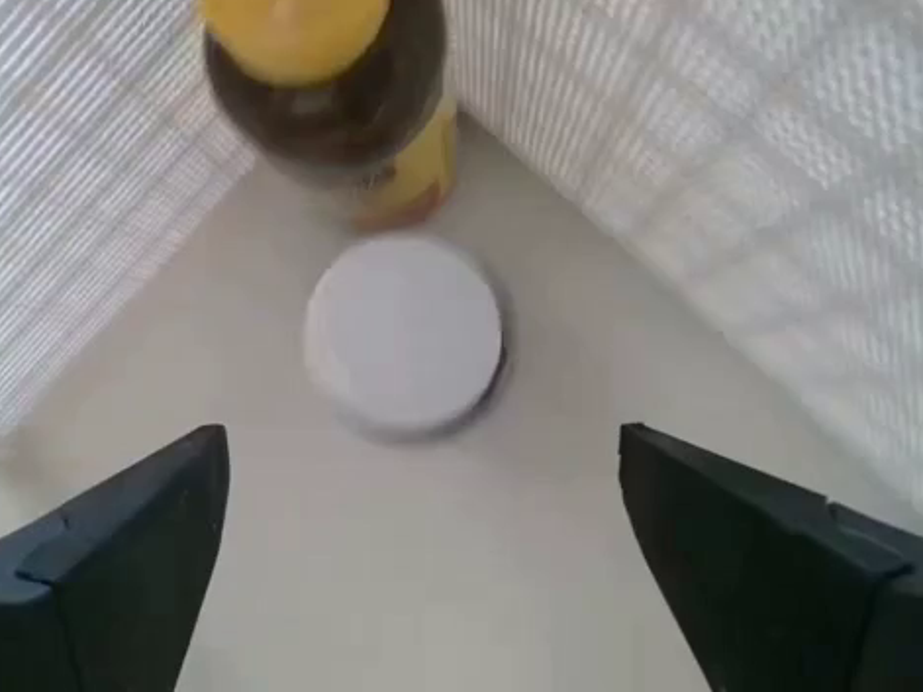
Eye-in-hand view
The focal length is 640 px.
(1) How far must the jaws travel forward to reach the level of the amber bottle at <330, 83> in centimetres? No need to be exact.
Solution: 8 cm.
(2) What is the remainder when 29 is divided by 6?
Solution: The remainder is 5.
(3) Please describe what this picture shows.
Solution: A blurry view from above shows a round white object and a dark brown bottle-like item with a yellow top on a pale surface, with white ribbed material behind them and two black gripper fingers in the foreground.
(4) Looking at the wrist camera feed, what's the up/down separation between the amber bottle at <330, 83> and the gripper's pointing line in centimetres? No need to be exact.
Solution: 6 cm up.
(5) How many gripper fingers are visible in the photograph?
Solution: Two gripper fingers.
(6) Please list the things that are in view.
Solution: Brown bottle-like item, round white object, white ribbed material, pale surface, black gripper fingers
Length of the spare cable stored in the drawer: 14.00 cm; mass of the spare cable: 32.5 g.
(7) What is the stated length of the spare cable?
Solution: The stated length of the spare cable is 14.00 cm.
